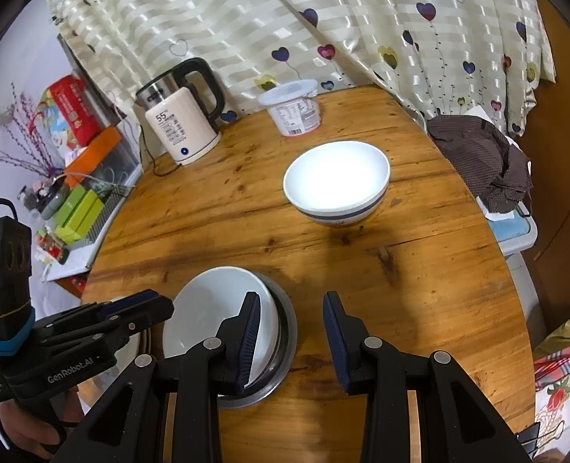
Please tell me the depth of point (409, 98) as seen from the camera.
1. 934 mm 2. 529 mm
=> 2
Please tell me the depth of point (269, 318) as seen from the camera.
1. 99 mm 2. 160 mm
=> 2
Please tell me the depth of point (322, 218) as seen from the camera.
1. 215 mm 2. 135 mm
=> 1
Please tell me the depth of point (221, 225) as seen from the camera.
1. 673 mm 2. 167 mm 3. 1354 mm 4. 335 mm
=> 4
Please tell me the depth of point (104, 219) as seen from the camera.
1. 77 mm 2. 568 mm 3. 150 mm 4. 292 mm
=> 2
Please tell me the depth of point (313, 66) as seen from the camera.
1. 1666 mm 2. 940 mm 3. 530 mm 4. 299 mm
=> 3
